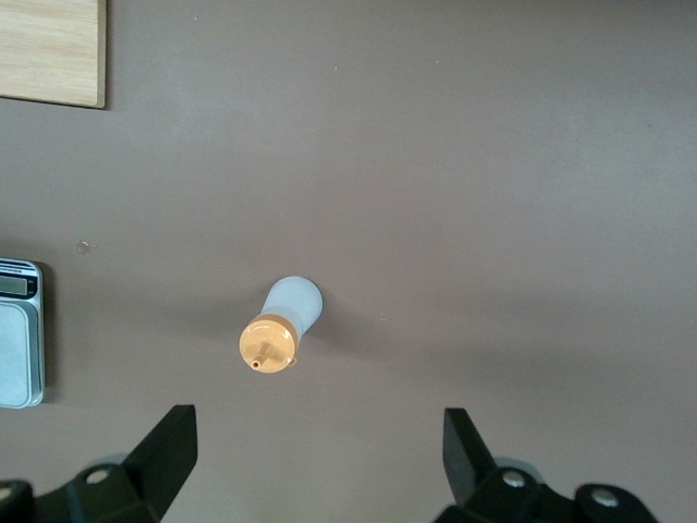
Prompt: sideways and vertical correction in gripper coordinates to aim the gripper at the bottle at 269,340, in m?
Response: 0.063 metres left, then 0.038 metres down.

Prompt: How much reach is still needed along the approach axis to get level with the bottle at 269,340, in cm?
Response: 22.5 centimetres.

